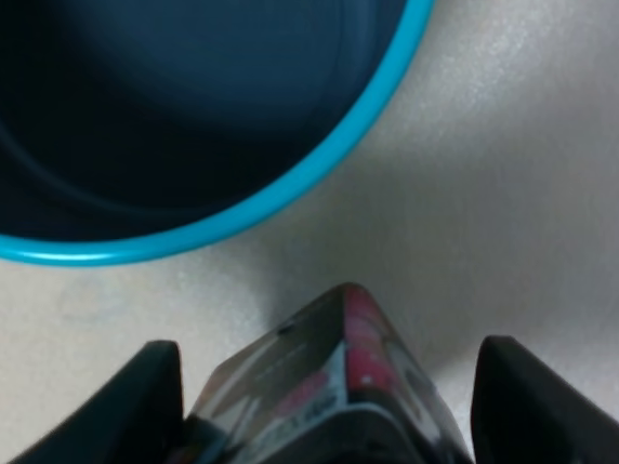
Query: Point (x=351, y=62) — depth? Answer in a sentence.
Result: Relative to the camera, point (x=351, y=62) sits at a depth of 16.5 centimeters.
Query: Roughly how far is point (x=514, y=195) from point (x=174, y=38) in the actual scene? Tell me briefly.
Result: Straight-line distance, point (x=514, y=195) to point (x=174, y=38): 9.5 centimeters.
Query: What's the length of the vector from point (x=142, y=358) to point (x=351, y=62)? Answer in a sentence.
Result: The estimated distance from point (x=351, y=62) to point (x=142, y=358) is 9.4 centimeters.
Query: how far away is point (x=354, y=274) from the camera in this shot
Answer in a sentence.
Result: By my estimate, point (x=354, y=274) is 16.8 centimeters from the camera.
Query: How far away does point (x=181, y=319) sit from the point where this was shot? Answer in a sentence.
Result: The range from the camera to point (x=181, y=319) is 16.9 centimeters.
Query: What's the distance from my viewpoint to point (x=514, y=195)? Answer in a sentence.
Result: Seen from the camera, point (x=514, y=195) lies at a depth of 16.6 centimeters.
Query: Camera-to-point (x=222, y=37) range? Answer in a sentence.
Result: The z-distance from the camera to point (x=222, y=37) is 16.7 centimeters.
